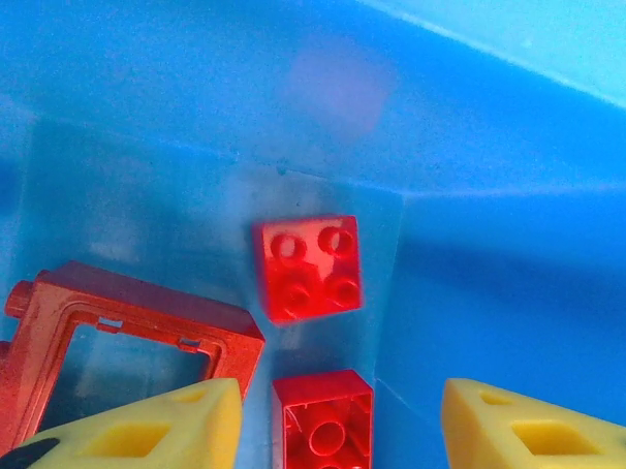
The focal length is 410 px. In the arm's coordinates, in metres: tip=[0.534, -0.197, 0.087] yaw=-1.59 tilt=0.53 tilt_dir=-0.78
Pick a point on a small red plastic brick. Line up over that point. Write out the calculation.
Small red plastic brick: pixel (322, 412)
Where the gripper would land: (283, 336)
Offset right in the image: about 0.009 m
Offset up in the image: about -0.023 m
Image right, in the arm's axes = (cos(yaw), sin(yaw)) = (cos(-1.59), sin(-1.59)) = (-0.019, -1.000)
Image up, in the arm's axes = (-sin(yaw), cos(yaw)) = (1.000, -0.019)
Move = offset right * image right + offset up * image up = 0.009 * (-0.019, -1.000) + (-0.023) * (1.000, -0.019) = (-0.023, -0.009) m
Goal = tip + move = (0.534, -0.197) + (-0.023, -0.009) = (0.511, -0.206) m
Distance to move = sqrt((-0.023)^2 + (-0.009)^2) = 0.025 m
Lined up before the move (within 0.02 m)? 0.025 >= 0.02, so no
